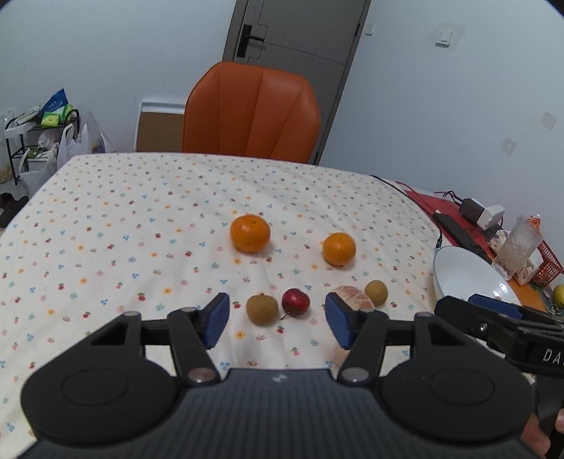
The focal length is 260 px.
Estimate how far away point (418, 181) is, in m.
1.091
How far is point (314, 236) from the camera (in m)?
0.340
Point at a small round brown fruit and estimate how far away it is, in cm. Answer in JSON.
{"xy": [261, 308], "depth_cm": 21.4}
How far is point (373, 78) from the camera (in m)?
1.352
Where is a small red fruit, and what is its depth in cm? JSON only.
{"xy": [294, 300], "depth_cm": 22.7}
